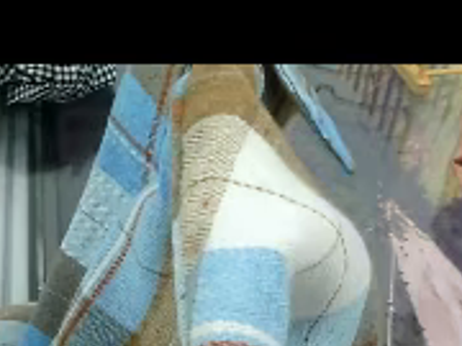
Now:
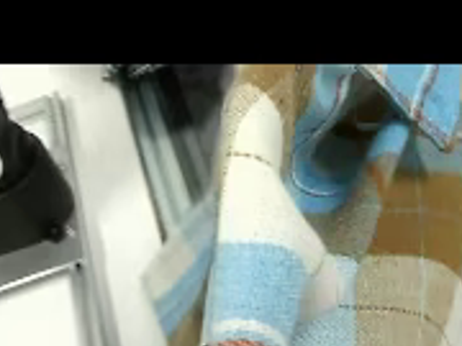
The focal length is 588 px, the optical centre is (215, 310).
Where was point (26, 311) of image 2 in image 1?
out of view
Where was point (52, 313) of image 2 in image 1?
out of view
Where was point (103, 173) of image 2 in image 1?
out of view
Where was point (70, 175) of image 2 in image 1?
out of view
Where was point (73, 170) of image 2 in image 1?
out of view
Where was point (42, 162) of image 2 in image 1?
out of view
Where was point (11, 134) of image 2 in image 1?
out of view
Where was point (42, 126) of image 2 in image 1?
out of view
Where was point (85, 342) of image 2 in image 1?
out of view
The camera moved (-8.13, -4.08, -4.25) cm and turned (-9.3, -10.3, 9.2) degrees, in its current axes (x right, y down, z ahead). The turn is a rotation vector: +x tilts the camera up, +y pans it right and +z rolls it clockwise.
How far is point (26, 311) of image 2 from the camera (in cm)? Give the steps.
In image 1: out of view, so can't triangulate
Estimated depth ≈ 60.1 cm
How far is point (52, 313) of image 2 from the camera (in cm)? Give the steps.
In image 1: out of view, so can't triangulate
Estimated depth ≈ 59.2 cm
